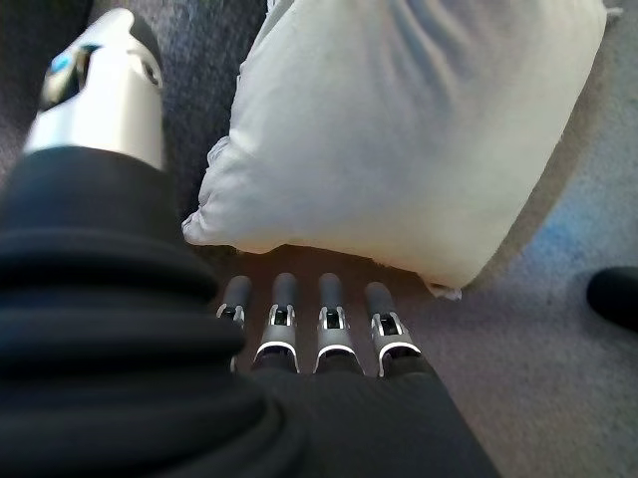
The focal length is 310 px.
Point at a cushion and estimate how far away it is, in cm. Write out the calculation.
Position in the image: (420, 130)
Edges: (237, 88), (551, 155)
Span in the image = √((551 − 237)² + (155 − 88)²) = 321 px
Physical span ≈ 31.2 cm
Distance from the camera = focal length × physical span / span in the image = 310 × 31.2 / 321 = 30.1 cm
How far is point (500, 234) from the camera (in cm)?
33.4
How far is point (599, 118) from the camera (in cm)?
36.7
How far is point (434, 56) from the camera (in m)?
0.261
